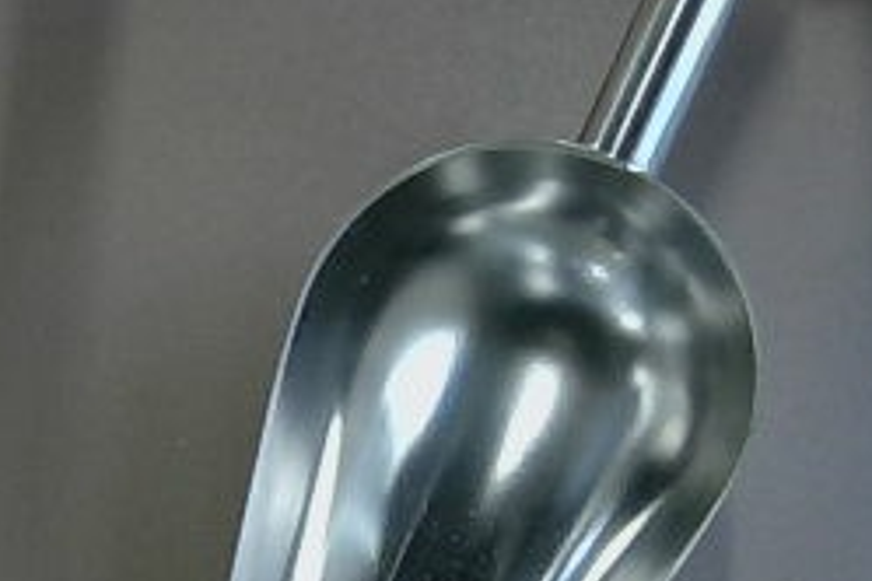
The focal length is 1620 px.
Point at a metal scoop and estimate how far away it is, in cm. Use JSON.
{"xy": [502, 512], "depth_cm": 34.4}
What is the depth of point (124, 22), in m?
0.400
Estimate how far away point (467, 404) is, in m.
0.349
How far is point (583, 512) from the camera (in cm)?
34.1
